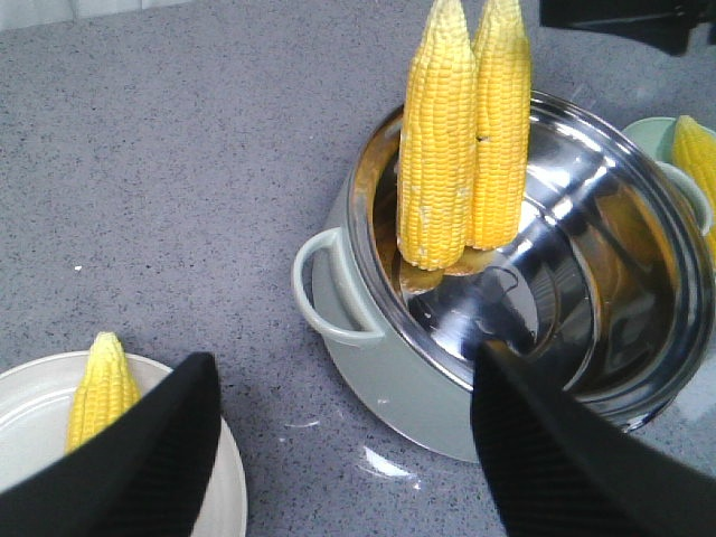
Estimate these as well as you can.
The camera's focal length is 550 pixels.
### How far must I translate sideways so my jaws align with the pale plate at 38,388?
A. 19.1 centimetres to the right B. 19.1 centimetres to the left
B.

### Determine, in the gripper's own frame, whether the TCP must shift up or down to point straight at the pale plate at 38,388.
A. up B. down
B.

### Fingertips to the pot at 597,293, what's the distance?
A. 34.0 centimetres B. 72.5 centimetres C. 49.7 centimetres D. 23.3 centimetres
A.

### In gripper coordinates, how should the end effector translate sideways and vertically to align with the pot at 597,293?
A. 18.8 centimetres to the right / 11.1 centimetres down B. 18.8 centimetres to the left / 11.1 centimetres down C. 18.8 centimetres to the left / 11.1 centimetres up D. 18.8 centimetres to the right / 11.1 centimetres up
A.

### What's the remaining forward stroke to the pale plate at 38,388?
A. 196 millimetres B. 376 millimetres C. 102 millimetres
A.

